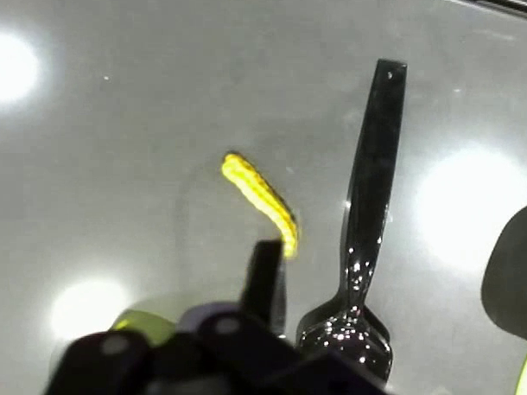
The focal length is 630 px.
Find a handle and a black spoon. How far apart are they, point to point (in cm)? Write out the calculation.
Handle: at (377, 146), depth ≈ 35.9 cm
Black spoon: at (343, 328), depth ≈ 39.1 cm
Offset across the image ≈ 11.1 cm
Depth offset = 39.1 - 35.9 = 3.2 cm
Total distance = √(offset across the image² + depth offset²) = √(11.1² + 3.2²) = 11.6 cm
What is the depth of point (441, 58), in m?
0.34
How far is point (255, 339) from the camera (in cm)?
11.1
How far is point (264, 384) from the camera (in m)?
0.09
